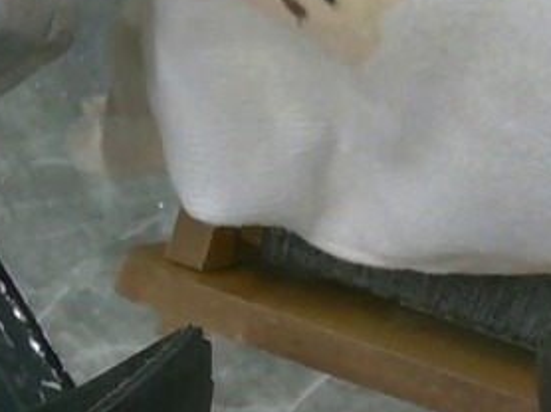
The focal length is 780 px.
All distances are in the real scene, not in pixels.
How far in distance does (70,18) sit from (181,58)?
20 mm

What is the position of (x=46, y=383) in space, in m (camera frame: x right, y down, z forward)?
(-0.083, 0.066, 0.299)

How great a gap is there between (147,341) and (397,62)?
0.651ft

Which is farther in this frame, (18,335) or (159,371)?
(18,335)

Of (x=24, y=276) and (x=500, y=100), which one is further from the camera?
(x=24, y=276)

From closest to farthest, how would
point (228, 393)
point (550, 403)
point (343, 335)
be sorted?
point (550, 403) < point (343, 335) < point (228, 393)

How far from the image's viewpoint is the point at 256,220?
0.15 m

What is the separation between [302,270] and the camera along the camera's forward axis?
7.43 inches

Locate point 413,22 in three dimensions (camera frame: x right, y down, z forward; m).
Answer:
(0.020, -0.026, 0.110)

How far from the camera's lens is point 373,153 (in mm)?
134

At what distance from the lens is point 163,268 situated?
0.18 metres

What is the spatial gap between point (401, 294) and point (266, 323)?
0.116 ft

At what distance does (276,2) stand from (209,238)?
0.07m

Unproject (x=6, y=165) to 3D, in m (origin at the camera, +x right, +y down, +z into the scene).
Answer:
(-0.096, -0.014, 0.303)

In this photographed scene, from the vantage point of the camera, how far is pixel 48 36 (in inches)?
4.82

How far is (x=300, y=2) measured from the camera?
0.12 meters

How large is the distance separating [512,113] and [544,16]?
1.7 centimetres

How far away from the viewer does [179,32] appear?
13.9cm

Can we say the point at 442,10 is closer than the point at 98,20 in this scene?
Yes

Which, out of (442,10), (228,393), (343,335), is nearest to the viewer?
(442,10)

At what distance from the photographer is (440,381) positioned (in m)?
0.16

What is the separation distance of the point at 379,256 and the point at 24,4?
2.91 inches

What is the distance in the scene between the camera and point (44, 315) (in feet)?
0.98
